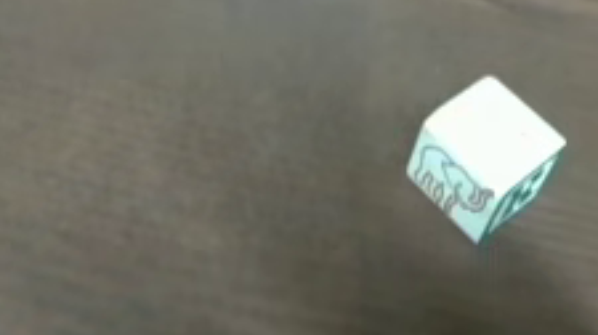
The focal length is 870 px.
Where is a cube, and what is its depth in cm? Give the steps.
Pixel: (485, 158)
Opposite edges: (437, 202), (529, 110)
Span in pixels = sqrt((529 - 437)^2 + (202 - 110)^2) = 130 px
Physical span: about 3.7 cm
Distance from the camera = focal length * physical span / span in pixels = 870 * 3.7 / 130 = 24.8 cm
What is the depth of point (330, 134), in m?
0.268
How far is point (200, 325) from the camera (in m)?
0.222
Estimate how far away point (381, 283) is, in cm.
23.8
